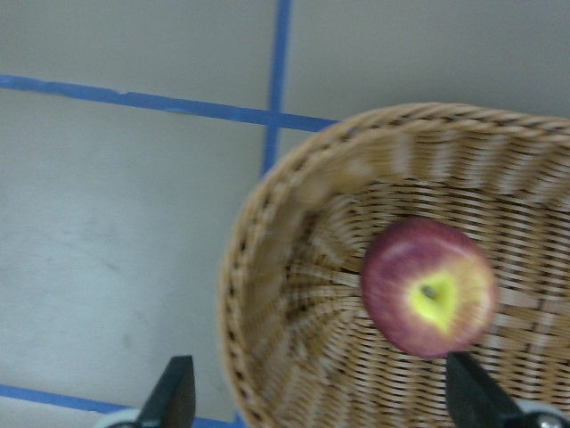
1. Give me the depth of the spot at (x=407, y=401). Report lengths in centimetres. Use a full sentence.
The depth of the spot at (x=407, y=401) is 30.1 cm.
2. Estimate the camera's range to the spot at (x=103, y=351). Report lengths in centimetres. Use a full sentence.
The camera depth at the spot at (x=103, y=351) is 31.7 cm.
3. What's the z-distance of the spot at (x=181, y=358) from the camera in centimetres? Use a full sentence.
The spot at (x=181, y=358) appears at a camera distance of 14.3 cm.
